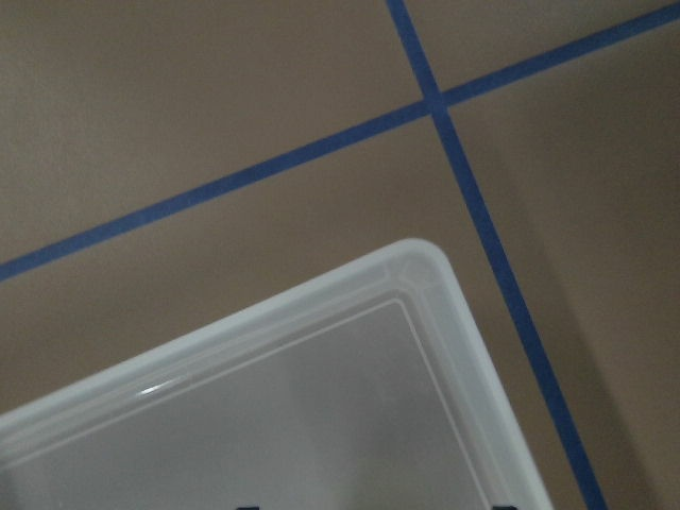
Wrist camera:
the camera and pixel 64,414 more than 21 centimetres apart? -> yep
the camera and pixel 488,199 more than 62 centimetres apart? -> nope
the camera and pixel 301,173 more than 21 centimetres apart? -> yep
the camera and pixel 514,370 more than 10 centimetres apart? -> yep
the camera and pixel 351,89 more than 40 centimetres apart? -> nope
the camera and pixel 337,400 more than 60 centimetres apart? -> nope
